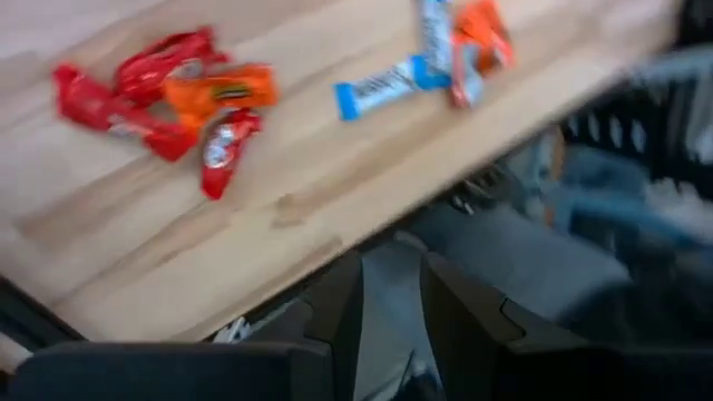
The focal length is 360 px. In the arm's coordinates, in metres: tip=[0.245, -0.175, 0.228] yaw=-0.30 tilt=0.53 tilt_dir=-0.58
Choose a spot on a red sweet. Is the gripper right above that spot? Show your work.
Red sweet: pixel (87, 105)
Where the gripper would land: (234, 113)
Offset right in the picture ≈ -0.092 m
Offset up in the picture ≈ 0.017 m
Picture right, in the arm's axes = (cos(yaw), sin(yaw)) = (cos(-0.30), sin(-0.30)) = (0.955, -0.296)
Picture up, in the arm's axes = (-sin(yaw), cos(yaw)) = (0.296, 0.955)
Move = offset right × picture right + offset up × picture up = -0.092 × (0.955, -0.296) + 0.017 × (0.296, 0.955) = (-0.083, 0.043) m
New position = tip + move = (0.245, -0.175) + (-0.083, 0.043) = (0.162, -0.132) m
Length of the move = √((-0.083)² + 0.043²) = 0.093 m
Lined up (within 0.02 m)? 0.093 ≥ 0.02, so no
